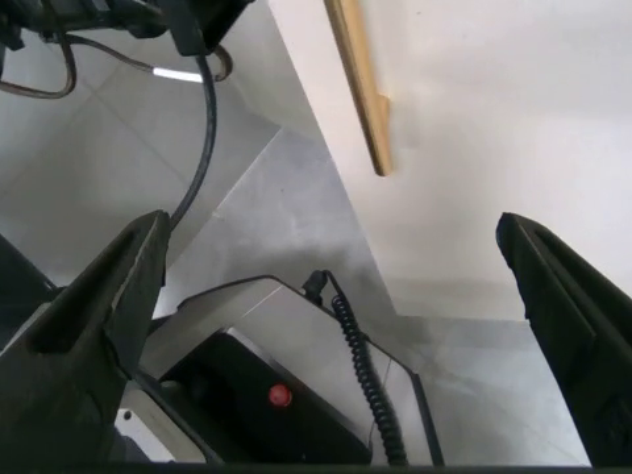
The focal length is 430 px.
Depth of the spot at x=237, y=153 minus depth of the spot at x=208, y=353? I'd say 253 millimeters.
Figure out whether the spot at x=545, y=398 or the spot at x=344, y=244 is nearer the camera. The spot at x=545, y=398 is closest.
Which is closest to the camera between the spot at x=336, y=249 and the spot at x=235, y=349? The closer one is the spot at x=235, y=349.
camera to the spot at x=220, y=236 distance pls Maybe 950 millimeters.
